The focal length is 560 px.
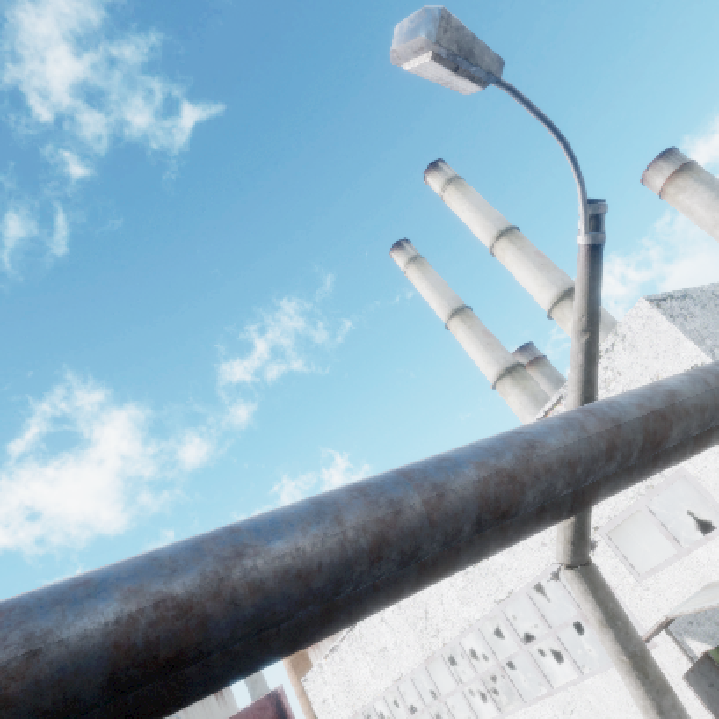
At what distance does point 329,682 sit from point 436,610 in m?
11.1

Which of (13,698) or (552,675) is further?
(552,675)

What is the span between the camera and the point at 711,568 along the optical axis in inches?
430

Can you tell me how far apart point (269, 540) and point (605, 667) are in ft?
45.0

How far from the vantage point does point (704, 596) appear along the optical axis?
10.1m

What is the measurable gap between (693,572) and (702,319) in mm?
4988

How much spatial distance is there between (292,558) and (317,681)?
28318 millimetres

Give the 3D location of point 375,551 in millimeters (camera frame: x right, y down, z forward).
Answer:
(80, 1060, 3044)

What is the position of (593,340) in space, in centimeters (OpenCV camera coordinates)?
(244, -18, 606)

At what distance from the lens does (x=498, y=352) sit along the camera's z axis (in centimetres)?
4024

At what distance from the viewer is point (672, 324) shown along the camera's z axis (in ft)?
35.7

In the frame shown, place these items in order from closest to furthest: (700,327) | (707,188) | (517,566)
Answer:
(700,327) → (517,566) → (707,188)

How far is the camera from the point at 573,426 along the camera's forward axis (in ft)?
13.9

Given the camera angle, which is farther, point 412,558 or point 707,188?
point 707,188

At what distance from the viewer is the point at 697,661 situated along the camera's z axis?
10.9 meters

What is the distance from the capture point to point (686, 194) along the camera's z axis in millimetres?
73354

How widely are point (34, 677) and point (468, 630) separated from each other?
56.3 ft

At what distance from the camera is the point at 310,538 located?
9.44ft

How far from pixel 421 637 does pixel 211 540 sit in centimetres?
1873

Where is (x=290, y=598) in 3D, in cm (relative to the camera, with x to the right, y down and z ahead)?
(-35, 121, 275)

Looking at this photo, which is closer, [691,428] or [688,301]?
[691,428]

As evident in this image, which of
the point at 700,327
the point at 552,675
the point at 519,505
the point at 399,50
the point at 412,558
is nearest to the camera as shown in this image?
the point at 412,558

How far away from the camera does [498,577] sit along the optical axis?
51.2ft
